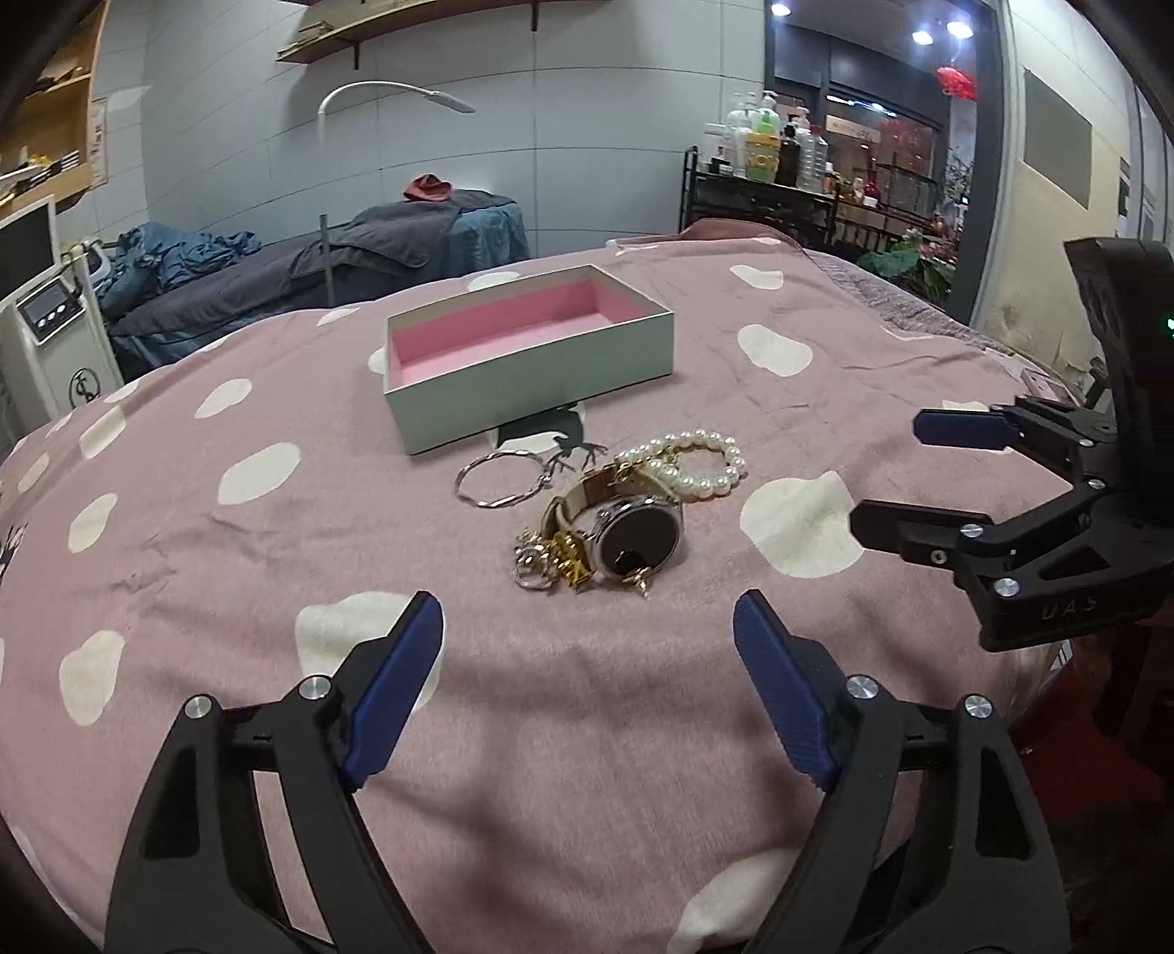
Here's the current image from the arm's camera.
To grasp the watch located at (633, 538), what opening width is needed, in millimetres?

63

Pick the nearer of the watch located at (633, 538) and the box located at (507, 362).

watch

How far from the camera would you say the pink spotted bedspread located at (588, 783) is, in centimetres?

12.2

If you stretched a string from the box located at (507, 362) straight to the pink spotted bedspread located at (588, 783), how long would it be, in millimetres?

229

